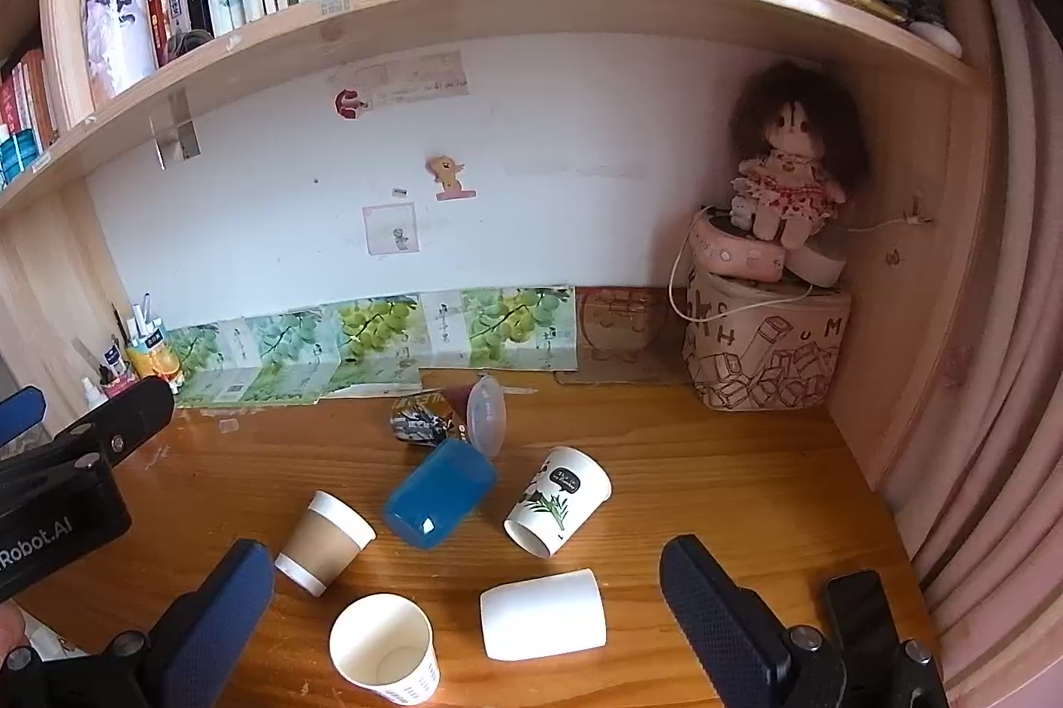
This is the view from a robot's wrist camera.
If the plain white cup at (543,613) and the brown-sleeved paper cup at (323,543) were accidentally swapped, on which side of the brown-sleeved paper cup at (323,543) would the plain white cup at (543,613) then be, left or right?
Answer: left
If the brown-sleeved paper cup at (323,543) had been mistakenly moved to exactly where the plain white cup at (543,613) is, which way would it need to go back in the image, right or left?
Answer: left
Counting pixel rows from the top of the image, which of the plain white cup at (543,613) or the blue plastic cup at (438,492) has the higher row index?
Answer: the plain white cup
